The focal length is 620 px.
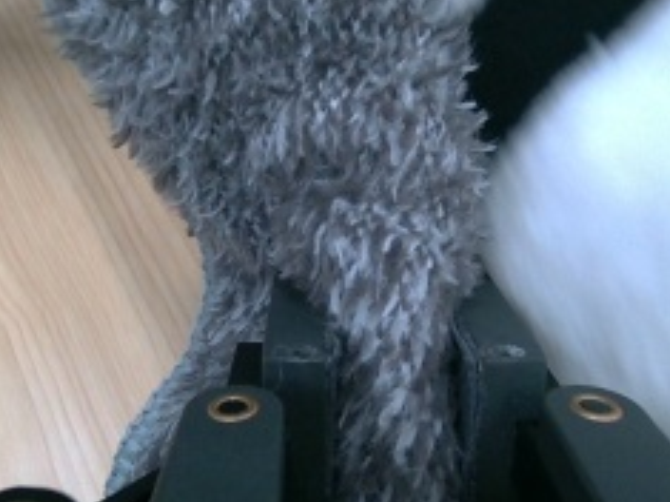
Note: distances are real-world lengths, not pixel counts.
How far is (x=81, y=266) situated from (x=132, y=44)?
0.138 m

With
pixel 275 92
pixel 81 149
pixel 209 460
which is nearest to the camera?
pixel 209 460

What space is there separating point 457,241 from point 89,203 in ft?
0.550

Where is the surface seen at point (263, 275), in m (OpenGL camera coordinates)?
(-0.011, -0.004, -0.094)

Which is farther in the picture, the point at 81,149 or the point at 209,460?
the point at 81,149

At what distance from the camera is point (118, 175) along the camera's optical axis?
0.219 metres

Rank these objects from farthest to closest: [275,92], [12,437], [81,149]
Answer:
[81,149] → [12,437] → [275,92]

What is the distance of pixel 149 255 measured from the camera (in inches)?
7.99

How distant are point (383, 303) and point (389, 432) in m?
0.016

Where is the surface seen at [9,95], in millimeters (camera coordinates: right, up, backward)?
(-127, 61, -243)

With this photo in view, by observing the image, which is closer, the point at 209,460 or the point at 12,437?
the point at 209,460

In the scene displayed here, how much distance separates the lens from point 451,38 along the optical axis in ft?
0.270

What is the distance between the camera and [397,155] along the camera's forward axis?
0.081 metres

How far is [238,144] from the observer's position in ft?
0.280

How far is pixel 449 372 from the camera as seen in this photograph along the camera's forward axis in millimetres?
80

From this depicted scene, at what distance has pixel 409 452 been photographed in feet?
0.244

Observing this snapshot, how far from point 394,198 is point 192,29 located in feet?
0.115

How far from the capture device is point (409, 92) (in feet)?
0.267

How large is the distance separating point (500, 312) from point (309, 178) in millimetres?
31

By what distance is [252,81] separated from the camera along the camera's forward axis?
0.275ft

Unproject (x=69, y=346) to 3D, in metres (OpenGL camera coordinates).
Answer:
(-0.083, -0.030, -0.193)

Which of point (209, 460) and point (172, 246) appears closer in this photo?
point (209, 460)

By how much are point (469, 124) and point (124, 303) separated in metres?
0.145
